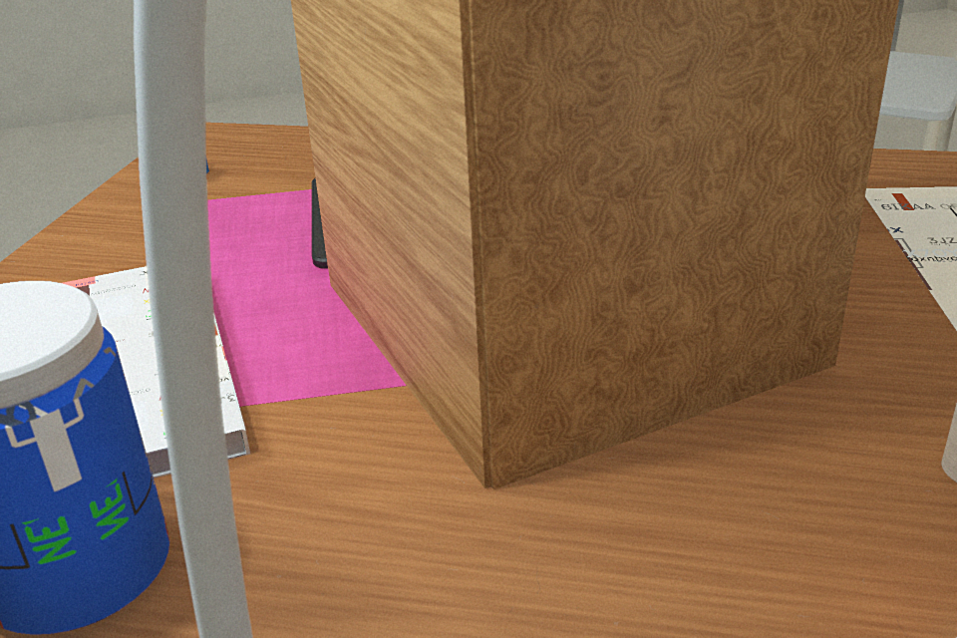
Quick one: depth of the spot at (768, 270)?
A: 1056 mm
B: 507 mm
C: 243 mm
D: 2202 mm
B

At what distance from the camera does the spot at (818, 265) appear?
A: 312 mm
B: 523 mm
B

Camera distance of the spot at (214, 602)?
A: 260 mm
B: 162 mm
A

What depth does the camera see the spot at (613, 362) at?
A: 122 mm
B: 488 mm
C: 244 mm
B

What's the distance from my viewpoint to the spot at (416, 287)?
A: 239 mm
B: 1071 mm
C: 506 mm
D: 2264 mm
C

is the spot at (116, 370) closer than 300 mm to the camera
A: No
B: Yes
A

